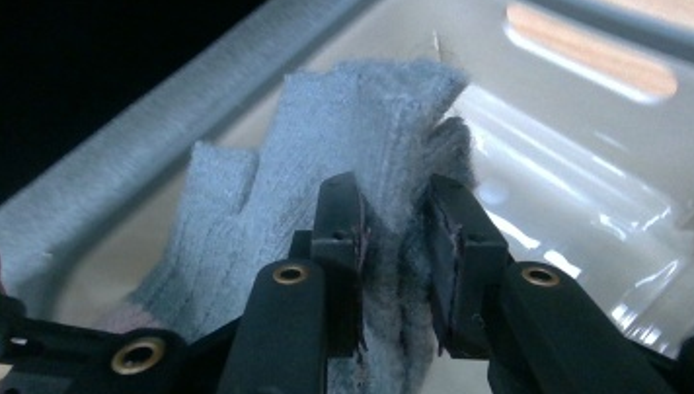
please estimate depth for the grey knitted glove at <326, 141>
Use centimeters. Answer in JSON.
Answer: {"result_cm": 13.5}
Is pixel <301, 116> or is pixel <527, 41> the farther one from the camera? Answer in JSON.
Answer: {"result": "pixel <527, 41>"}
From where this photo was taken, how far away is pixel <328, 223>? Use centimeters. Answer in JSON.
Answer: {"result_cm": 8.2}
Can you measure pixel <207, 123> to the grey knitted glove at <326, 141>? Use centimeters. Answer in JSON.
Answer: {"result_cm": 9.1}
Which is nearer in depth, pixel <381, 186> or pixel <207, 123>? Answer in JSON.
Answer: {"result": "pixel <381, 186>"}
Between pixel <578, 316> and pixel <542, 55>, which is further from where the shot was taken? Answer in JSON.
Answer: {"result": "pixel <542, 55>"}
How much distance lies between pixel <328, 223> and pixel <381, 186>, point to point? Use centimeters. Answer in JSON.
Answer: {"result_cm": 2.2}
